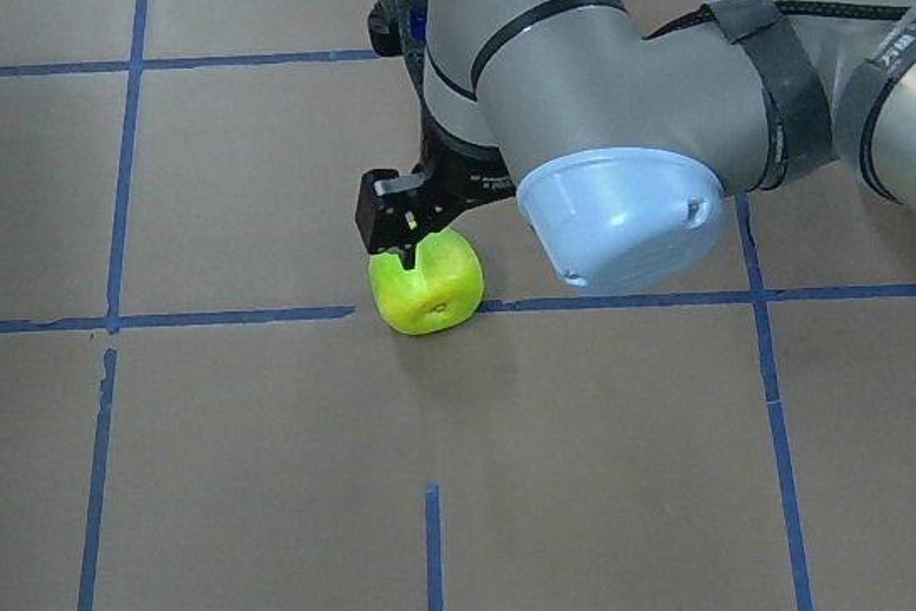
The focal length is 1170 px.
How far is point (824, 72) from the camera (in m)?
0.473
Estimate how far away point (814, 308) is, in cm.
86.6
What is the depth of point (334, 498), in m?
0.827
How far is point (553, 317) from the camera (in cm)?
87.3
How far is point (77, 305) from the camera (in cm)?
90.2
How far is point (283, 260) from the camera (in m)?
0.908
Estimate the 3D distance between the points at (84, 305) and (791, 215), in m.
0.549
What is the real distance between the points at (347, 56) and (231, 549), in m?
0.426
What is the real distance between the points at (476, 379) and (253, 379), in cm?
16.5
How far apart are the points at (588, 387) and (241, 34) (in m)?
0.426
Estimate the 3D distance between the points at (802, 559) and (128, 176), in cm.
58.8
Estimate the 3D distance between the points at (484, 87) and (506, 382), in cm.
38.0
